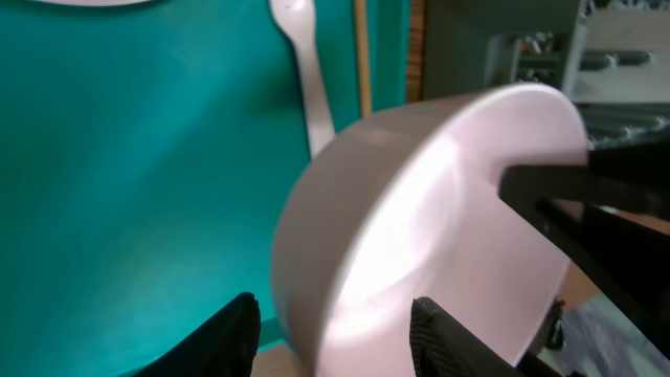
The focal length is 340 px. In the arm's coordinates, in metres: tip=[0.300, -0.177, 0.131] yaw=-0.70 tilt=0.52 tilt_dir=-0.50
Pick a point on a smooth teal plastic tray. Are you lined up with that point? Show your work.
Smooth teal plastic tray: pixel (154, 161)
Going straight down, the gripper lands at: (223, 175)
Gap right in the picture: about -0.036 m
Gap up in the picture: about 0.013 m
Picture right, in the arm's axes = (cos(yaw), sin(yaw)) = (cos(-0.70), sin(-0.70)) = (0.765, -0.644)
Picture up, in the arm's axes = (-sin(yaw), cos(yaw)) = (0.644, 0.765)
Move = gap right * picture right + gap up * picture up = -0.036 * (0.765, -0.644) + 0.013 * (0.644, 0.765) = (-0.019, 0.033) m
New position = tip + move = (0.300, -0.177) + (-0.019, 0.033) = (0.281, -0.144) m
Length of the move = sqrt((-0.019)^2 + 0.033^2) = 0.038 m
Lined up (within 0.02 m)? 0.038 >= 0.02, so no
